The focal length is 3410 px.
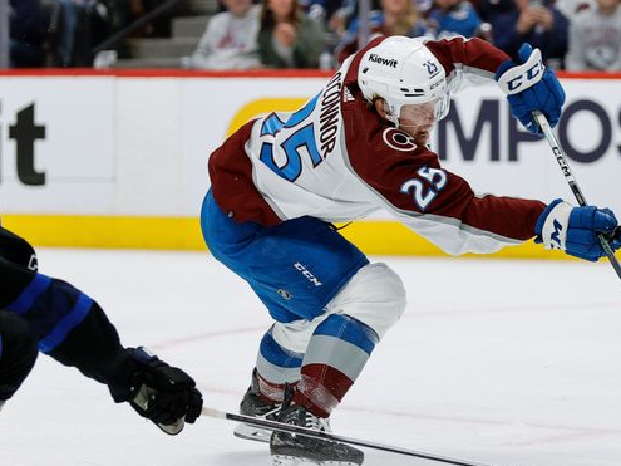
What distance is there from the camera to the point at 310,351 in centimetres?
821

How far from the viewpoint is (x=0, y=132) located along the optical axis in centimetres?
1818

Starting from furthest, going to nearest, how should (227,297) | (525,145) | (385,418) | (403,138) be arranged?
(525,145)
(227,297)
(385,418)
(403,138)

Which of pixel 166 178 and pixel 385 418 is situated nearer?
pixel 385 418

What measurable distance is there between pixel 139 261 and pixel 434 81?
895 cm

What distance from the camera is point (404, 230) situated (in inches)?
688

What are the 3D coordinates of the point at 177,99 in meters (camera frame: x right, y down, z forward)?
(-0.70, -0.70, 18.02)

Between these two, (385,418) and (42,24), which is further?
(42,24)

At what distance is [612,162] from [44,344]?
33.9 feet

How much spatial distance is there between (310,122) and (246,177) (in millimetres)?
439

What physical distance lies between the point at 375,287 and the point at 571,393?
201 cm

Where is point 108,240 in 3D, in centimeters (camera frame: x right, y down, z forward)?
(-107, 4, 1808)

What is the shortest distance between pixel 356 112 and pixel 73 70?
33.7 ft

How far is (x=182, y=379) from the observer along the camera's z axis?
6.85m

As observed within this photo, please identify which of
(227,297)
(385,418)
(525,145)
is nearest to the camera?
(385,418)

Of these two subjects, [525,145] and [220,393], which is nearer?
[220,393]

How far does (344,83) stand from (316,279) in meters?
0.53

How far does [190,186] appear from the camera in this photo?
58.9 feet

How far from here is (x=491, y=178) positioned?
17.1 m

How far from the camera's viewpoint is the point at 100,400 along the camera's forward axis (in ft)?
32.5

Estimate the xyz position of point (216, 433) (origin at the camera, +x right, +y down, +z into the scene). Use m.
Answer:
(-0.25, 0.54, 9.15)

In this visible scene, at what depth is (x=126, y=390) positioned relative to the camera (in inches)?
267

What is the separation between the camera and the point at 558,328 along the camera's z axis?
41.7 ft
